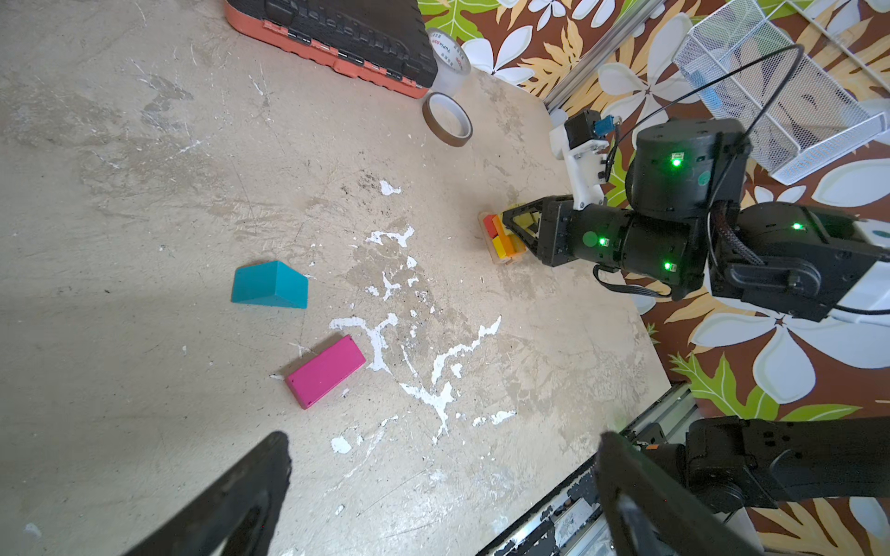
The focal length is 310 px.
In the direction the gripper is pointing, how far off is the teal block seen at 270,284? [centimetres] Approximately 16.4 centimetres.
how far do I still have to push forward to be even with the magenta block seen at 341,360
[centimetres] Approximately 15.3 centimetres.
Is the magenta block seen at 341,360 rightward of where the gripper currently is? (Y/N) N.
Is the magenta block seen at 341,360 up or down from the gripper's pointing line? Down.
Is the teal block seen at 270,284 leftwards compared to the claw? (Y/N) Y.
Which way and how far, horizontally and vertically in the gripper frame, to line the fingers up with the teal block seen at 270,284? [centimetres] 13.8 centimetres left, then 3.3 centimetres down.
